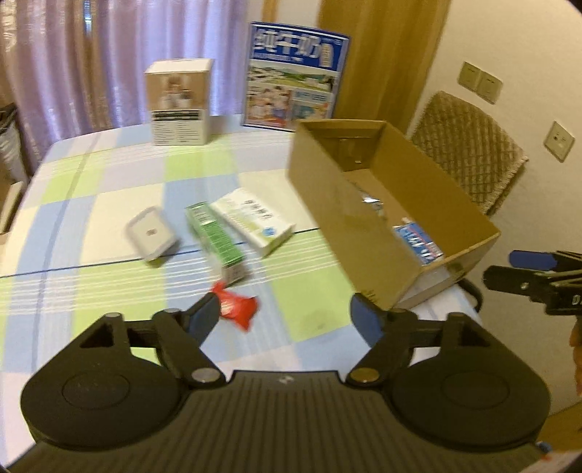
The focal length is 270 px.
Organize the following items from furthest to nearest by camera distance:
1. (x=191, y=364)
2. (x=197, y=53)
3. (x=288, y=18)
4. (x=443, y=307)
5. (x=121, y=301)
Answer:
(x=197, y=53)
(x=288, y=18)
(x=443, y=307)
(x=121, y=301)
(x=191, y=364)

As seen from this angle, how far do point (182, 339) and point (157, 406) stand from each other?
32 mm

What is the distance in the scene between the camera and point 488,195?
0.654 m

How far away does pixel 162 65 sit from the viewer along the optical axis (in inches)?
18.21

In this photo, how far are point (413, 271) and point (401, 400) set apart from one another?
0.791ft

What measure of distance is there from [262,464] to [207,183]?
19.88 inches

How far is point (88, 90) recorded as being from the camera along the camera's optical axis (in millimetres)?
1011

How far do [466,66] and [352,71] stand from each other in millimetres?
424

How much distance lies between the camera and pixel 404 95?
0.869m

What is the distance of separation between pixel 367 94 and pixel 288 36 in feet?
1.386

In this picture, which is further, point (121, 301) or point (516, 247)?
point (516, 247)

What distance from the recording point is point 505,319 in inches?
27.58

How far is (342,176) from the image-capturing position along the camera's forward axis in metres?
0.353

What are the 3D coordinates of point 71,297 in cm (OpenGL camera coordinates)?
(-31.3, -9.4, -29.7)

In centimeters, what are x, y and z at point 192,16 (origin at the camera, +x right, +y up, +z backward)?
(-47.9, 109.3, -99.3)

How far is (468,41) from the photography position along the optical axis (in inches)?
23.50

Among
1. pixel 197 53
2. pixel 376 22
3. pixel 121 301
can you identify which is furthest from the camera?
pixel 197 53

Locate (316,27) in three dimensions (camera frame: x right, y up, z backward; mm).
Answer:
(81, 568, -592)

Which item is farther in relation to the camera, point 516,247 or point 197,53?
point 197,53

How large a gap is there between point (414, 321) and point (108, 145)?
0.713 m

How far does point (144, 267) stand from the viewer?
0.360m

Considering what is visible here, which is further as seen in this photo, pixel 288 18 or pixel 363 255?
pixel 288 18

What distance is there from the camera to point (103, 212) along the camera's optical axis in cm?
41.2
